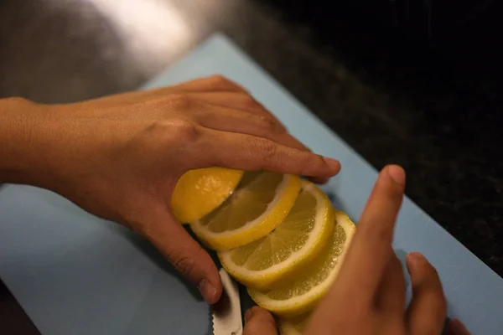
How long do you think the lemon slice at 284,243 is, in millimeters? Probably 56mm.
Where along the depth axis is the lemon slice at 284,243, counting from the camera, in millimeters? Maybe 335mm.
